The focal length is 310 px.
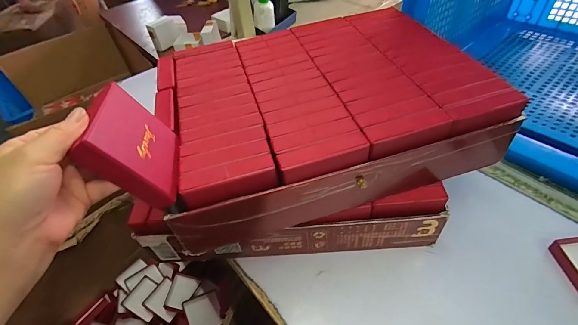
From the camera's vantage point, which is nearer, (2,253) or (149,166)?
(2,253)

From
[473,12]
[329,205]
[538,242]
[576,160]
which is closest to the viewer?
[329,205]

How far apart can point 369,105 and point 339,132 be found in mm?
58

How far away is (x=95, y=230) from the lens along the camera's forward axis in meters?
0.952

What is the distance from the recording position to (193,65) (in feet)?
1.452

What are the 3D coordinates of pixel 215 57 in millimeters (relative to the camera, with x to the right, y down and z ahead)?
(-105, -150, 448)

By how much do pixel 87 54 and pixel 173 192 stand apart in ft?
4.212

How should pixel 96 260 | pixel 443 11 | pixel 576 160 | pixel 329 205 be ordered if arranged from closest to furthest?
pixel 329 205, pixel 576 160, pixel 443 11, pixel 96 260

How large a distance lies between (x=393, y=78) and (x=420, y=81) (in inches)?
1.21

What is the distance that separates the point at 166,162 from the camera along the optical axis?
29.7 centimetres

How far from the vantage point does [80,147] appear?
230mm

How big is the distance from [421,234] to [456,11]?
1.620 feet

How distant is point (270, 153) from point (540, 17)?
880mm

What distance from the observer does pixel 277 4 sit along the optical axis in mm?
917

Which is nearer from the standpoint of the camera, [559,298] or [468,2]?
[559,298]

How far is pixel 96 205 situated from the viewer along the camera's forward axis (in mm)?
816

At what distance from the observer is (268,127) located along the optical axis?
12.90 inches

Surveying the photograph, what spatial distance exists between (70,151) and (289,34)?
0.351 m

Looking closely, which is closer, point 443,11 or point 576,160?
point 576,160

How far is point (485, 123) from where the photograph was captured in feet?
1.059

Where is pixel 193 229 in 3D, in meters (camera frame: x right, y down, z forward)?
(-0.095, 0.067, 0.303)

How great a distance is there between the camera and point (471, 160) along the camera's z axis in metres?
0.368

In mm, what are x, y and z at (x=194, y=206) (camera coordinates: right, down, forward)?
(-88, 42, 287)
